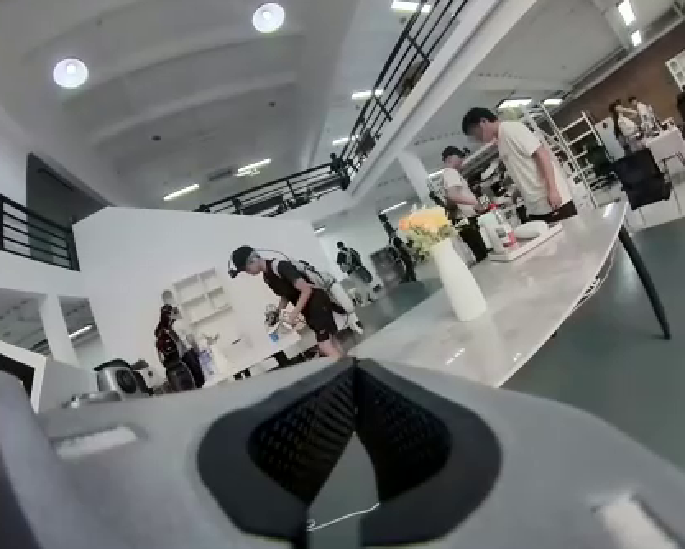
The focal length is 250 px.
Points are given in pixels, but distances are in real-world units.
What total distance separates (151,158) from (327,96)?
5157 mm

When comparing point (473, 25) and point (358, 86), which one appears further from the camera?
point (358, 86)

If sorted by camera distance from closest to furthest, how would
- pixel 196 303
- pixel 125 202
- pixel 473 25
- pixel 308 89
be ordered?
pixel 473 25
pixel 196 303
pixel 308 89
pixel 125 202

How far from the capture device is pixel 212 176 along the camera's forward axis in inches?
296.02

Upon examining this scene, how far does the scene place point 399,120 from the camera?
134.90 inches

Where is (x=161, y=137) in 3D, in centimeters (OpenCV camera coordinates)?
(-479.2, -338.9, 504.3)

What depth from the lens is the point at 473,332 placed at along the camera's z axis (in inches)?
23.12

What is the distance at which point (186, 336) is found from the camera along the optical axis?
2991 mm

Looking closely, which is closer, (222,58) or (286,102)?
(222,58)

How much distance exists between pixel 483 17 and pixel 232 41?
492.9 centimetres

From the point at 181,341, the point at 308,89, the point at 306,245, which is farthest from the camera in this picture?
the point at 308,89

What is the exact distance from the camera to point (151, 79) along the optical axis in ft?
11.512

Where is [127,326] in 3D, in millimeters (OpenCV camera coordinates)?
(-3279, 901, 3175)

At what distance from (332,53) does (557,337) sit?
607.9cm

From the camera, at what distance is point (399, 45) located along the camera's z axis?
2.774m

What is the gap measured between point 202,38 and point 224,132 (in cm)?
285.9

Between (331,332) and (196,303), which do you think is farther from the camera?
(196,303)

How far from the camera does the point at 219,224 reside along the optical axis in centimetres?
375.6

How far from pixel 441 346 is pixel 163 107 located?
7.055m

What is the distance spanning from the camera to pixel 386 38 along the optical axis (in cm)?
434.8

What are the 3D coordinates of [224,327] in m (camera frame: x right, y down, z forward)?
(-1.780, 0.840, 3.600)

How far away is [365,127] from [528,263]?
504.1 centimetres

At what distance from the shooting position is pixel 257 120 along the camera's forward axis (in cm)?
615.0
